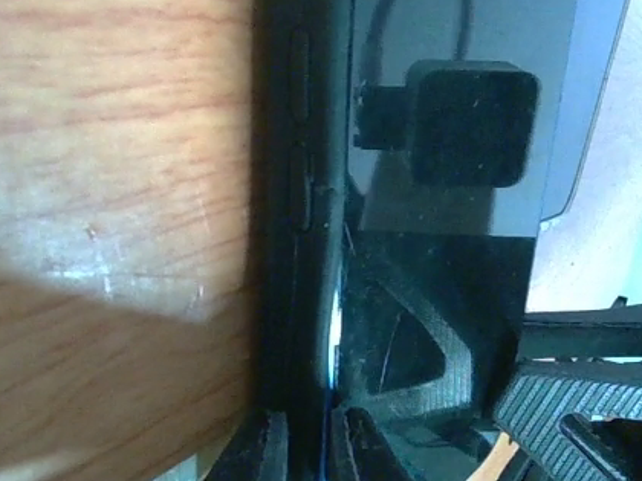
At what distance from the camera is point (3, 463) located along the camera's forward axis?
0.062m

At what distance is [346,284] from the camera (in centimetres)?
9.4

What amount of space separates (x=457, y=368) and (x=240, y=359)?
56 mm

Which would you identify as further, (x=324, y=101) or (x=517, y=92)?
(x=517, y=92)

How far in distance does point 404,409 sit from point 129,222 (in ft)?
0.239

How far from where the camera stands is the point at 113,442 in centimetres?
7.5

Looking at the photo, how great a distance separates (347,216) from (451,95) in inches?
1.08

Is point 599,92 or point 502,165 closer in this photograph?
point 502,165

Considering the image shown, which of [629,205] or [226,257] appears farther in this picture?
[629,205]

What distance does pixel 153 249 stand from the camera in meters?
0.072

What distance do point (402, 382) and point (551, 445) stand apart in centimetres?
4.8

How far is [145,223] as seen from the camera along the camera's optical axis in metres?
0.070

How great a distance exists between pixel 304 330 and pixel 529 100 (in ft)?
0.203

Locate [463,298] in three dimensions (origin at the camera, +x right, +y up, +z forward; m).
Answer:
(0.029, -0.012, 0.121)

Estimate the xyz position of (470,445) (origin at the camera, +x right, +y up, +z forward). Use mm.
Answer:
(36, -49, 147)

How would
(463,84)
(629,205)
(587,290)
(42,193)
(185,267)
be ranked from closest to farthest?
(42,193) < (185,267) < (463,84) < (587,290) < (629,205)

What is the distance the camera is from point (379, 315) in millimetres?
103

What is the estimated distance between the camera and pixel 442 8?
3.53 inches

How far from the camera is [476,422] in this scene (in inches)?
5.68

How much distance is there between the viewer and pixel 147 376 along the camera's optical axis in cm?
7.7

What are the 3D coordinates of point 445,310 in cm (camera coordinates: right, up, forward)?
(2.4, -1.4, 11.8)

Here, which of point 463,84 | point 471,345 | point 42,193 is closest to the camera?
point 42,193

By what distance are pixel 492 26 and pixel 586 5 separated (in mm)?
94
